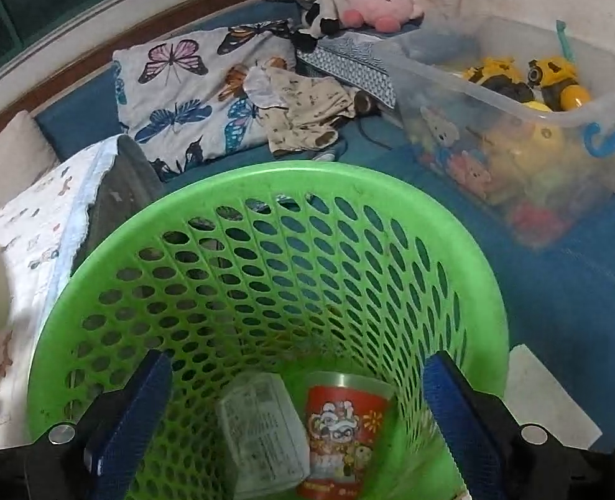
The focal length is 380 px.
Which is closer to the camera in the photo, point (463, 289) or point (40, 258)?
point (463, 289)

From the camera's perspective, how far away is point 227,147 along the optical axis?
0.996m

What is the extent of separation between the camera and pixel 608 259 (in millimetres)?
447

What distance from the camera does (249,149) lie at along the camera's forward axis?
0.993 meters

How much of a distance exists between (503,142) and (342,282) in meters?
0.322

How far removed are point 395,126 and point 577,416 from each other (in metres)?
0.736

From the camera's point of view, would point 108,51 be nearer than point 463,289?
No

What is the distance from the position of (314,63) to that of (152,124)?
0.525 m

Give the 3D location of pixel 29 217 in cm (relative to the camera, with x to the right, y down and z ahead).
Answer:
(-37.0, -4.4, 41.3)

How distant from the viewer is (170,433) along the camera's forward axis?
27.7 cm

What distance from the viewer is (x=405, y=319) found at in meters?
0.272

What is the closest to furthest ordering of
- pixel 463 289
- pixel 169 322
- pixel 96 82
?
1. pixel 463 289
2. pixel 169 322
3. pixel 96 82

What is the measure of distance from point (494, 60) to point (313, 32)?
2.304 ft

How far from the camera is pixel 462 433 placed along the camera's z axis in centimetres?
8.3

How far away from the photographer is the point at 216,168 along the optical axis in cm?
98.0

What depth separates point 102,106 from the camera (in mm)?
1063

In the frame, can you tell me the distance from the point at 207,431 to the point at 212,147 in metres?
0.831

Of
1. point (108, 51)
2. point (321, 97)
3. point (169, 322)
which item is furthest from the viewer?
point (108, 51)

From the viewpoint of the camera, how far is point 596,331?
0.386m

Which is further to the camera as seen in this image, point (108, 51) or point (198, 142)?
point (108, 51)

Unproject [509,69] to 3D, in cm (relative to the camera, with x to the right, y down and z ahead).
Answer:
(31.5, -28.0, 48.8)

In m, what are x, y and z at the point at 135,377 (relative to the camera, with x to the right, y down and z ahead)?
(-0.047, 0.035, 0.093)

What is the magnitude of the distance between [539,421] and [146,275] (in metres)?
0.426
